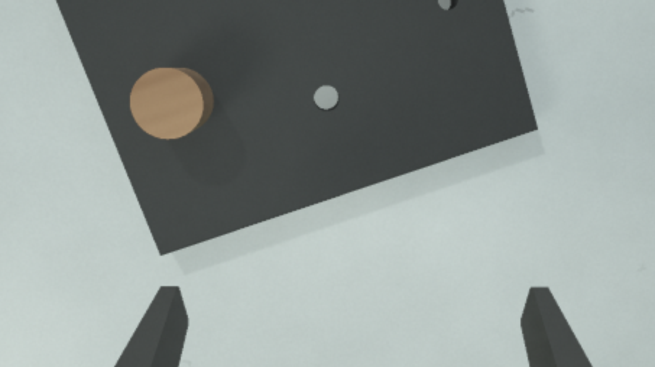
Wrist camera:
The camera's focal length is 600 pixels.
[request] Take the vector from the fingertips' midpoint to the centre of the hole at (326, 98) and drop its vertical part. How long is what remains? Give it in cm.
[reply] ~4 cm.
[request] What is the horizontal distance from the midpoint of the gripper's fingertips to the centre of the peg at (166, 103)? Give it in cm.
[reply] ~5 cm.
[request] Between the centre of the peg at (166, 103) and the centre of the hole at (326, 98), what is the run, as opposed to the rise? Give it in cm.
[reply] ~3 cm.
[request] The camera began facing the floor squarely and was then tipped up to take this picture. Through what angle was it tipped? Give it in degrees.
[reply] ~11°.
